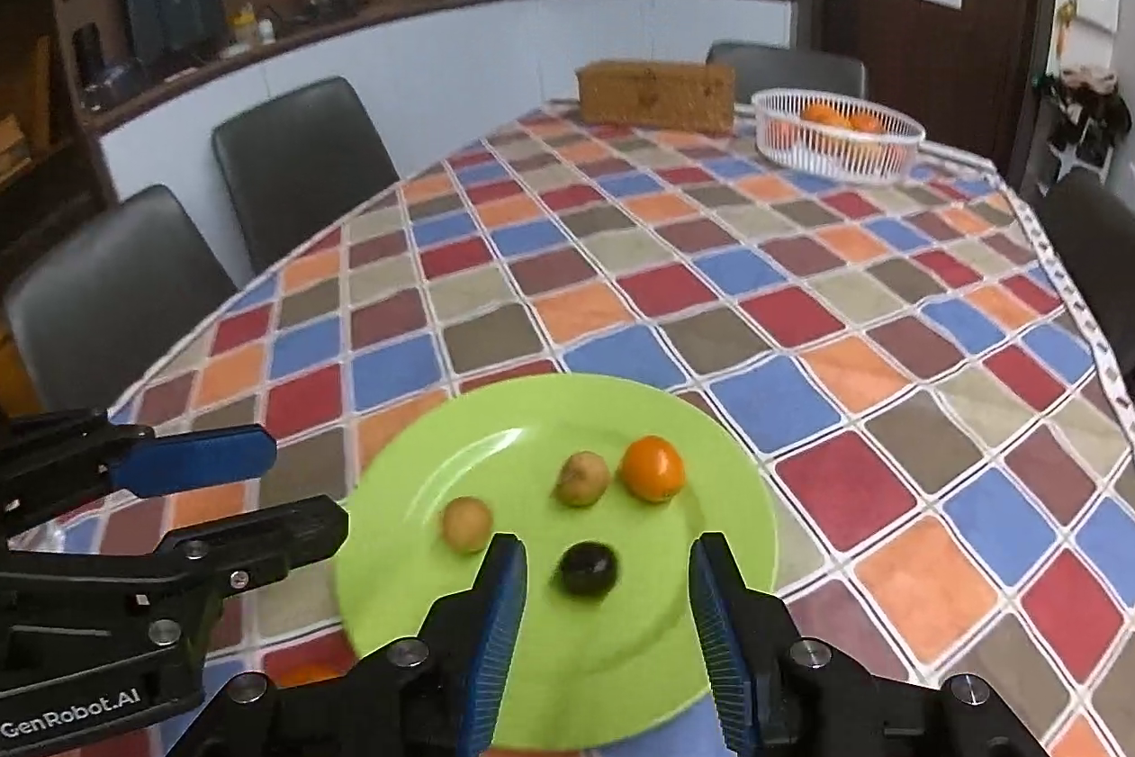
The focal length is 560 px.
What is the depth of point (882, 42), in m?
1.627
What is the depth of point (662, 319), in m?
0.417
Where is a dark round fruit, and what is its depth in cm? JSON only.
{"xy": [587, 568], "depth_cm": 23.8}
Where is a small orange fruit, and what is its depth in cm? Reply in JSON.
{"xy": [652, 467], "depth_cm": 27.6}
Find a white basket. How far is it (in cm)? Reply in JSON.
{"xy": [842, 154], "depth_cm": 64.6}
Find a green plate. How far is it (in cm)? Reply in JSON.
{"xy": [601, 670], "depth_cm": 21.7}
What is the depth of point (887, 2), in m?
1.508
